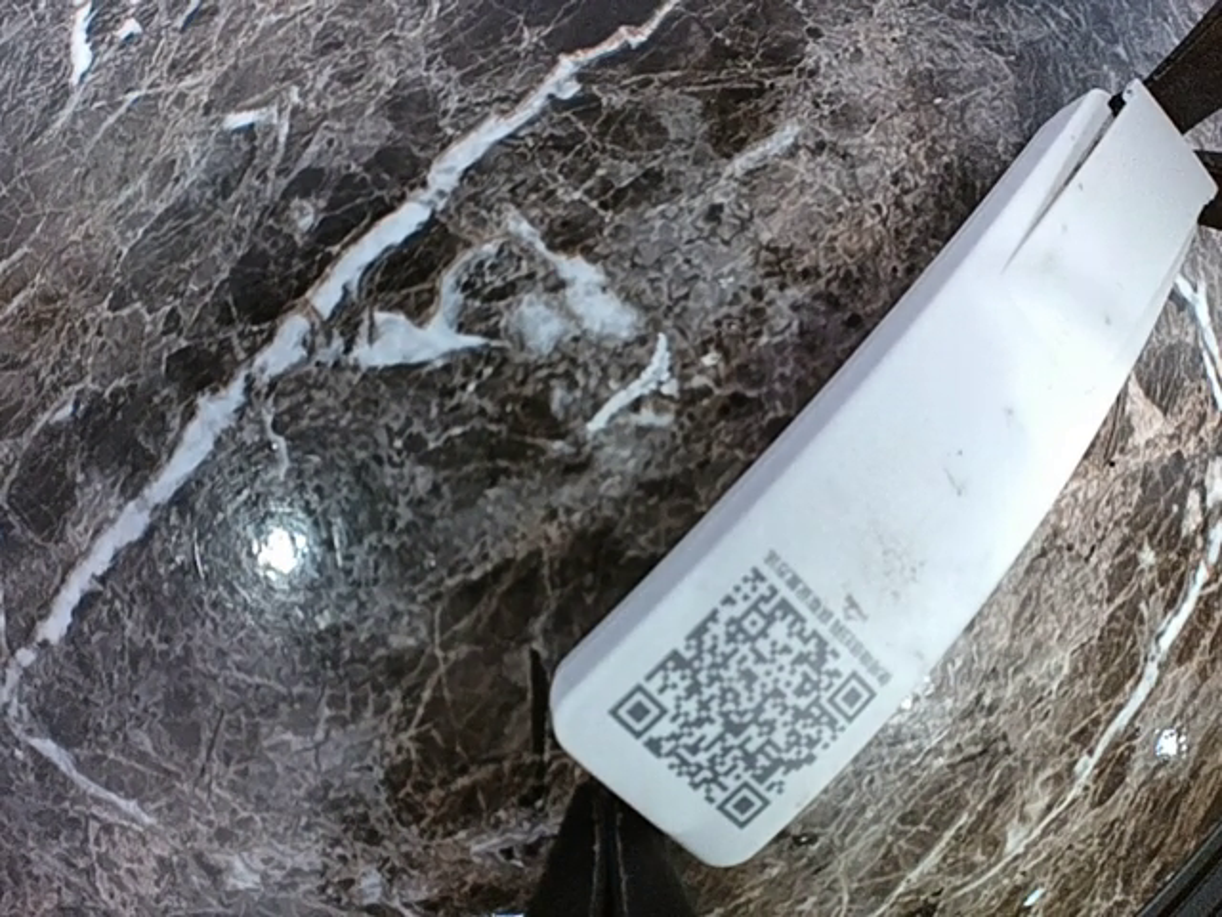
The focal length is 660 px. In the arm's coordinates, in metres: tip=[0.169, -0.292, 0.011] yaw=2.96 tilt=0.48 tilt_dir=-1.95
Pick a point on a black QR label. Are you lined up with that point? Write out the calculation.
Black QR label: pixel (739, 707)
Where the gripper would land: (608, 800)
Offset right in the image ≈ 0.014 m
Offset up in the image ≈ 0.022 m
Image right, in the arm's axes = (cos(yaw), sin(yaw)) = (cos(2.96), sin(2.96)) = (-0.984, 0.181)
Image up, in the arm's axes = (-sin(yaw), cos(yaw)) = (-0.181, -0.984)
Move = offset right × image right + offset up × image up = 0.014 × (-0.984, 0.181) + 0.022 × (-0.181, -0.984) = (-0.018, -0.019) m
Target = tip + move = (0.169, -0.292) + (-0.018, -0.019) = (0.151, -0.311) m
Distance to move = √((-0.018)² + (-0.019)²) = 0.026 m
Lined up (within 0.02 m)? 0.026 ≥ 0.02, so no
